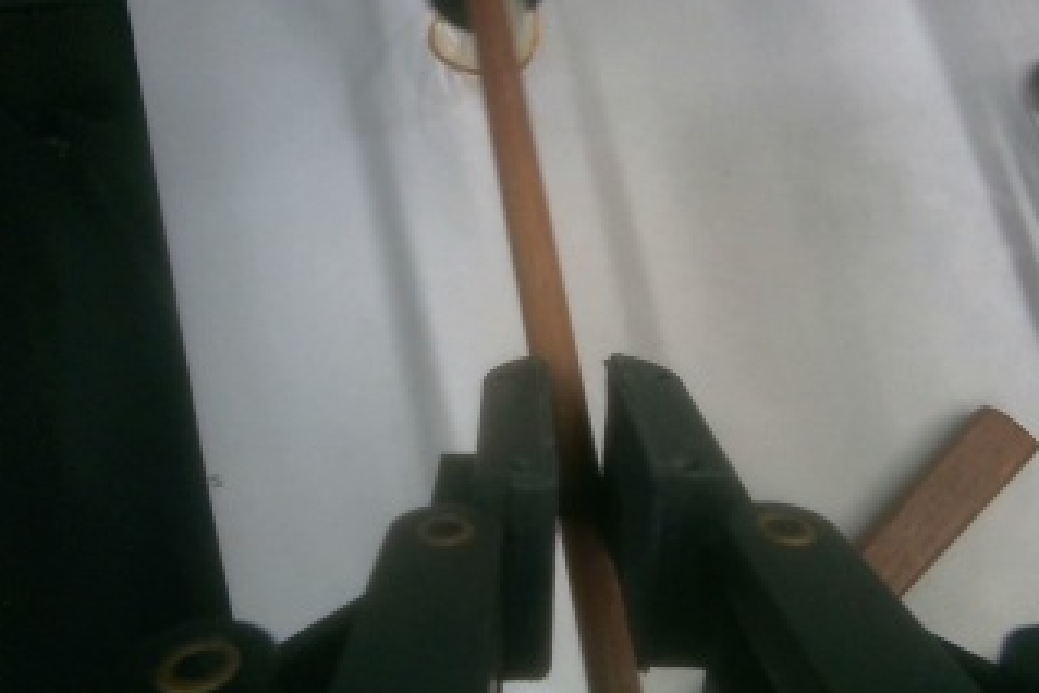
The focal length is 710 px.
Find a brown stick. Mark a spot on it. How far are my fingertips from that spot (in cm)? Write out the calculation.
Where the fingertips would meet: at (568, 407), depth ≈ 11.2 cm
Brown stick: at (981, 459), depth ≈ 17.4 cm
Ahead = object depth − fingertip depth = 17.4 − 11.2 = 6.2 cm
Right of the fingertips ≈ 10.7 cm
Down from the fingertips ≈ 1.6 cm
Straight-line distance = √(ahead² + right² + down²) = √(6.2² + 10.7² + 1.6²) = 12.5 cm
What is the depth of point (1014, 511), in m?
0.184
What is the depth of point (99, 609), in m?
0.164
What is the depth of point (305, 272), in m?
0.174
